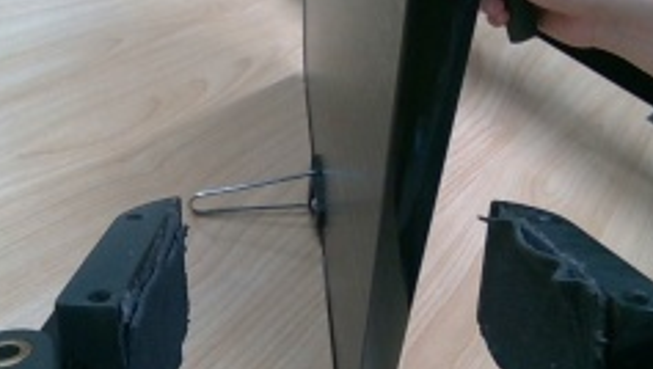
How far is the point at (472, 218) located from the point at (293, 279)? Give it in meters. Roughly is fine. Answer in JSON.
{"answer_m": 0.14}
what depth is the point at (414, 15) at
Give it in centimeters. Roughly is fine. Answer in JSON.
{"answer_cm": 12}
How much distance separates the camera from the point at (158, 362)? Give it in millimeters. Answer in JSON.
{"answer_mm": 83}
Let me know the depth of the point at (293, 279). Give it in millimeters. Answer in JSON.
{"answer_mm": 308}
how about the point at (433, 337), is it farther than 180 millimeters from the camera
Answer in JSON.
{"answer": true}
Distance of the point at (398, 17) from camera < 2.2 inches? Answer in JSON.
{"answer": false}
